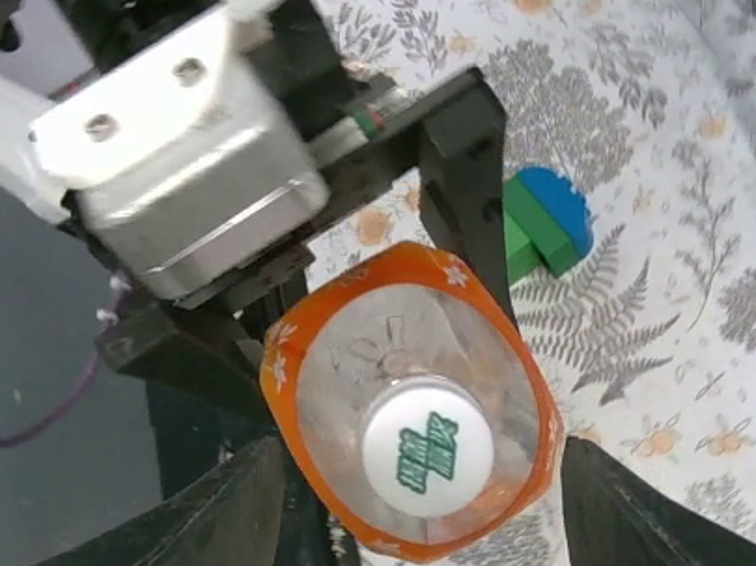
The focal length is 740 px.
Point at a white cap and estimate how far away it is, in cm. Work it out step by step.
Pixel: (426, 434)
Edge pixels: (378, 398), (475, 496)
Apparent span = √((475 − 378)² + (496 − 398)²) = 138 px
Actual span ≈ 3.0 cm
Distance = focal length × actual span ÷ apparent span = 740 × 3.0 ÷ 138 = 16.1 cm
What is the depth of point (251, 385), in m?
0.23
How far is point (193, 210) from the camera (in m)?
0.14
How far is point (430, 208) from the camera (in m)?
0.25
